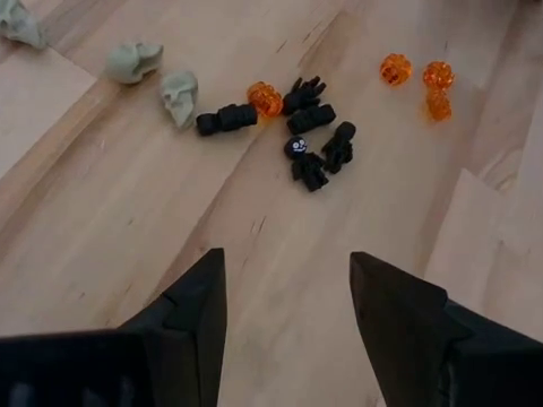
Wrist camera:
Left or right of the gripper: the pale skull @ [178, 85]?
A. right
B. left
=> B
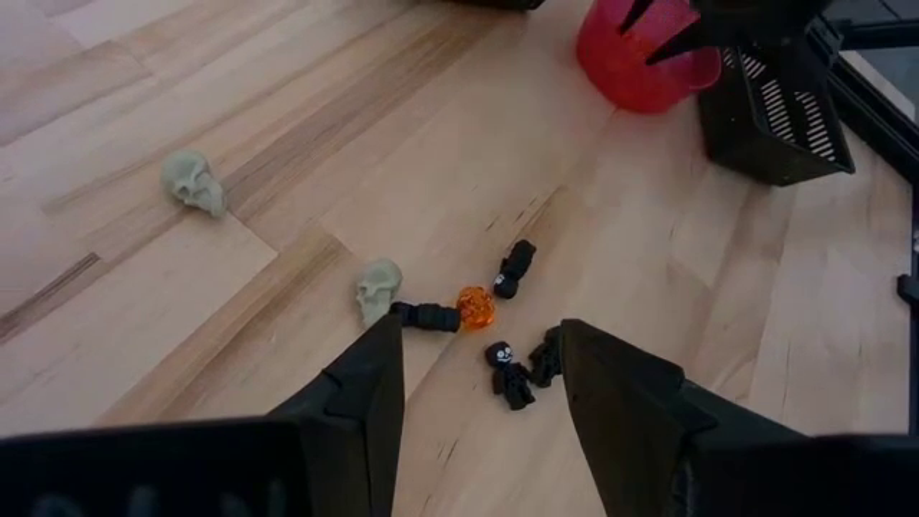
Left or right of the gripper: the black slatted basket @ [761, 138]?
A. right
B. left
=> A
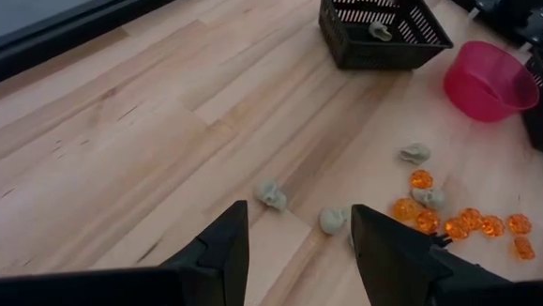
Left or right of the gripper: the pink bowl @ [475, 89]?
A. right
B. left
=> A
